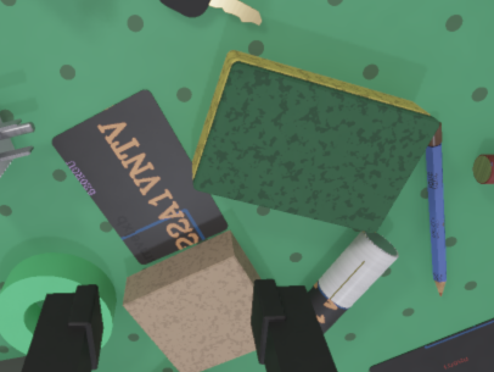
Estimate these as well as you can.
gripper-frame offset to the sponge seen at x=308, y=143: Right by 2 inches, then up by 1 inch, then forward by 3 inches.
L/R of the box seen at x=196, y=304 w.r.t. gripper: Right.
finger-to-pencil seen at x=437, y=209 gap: 6 inches.
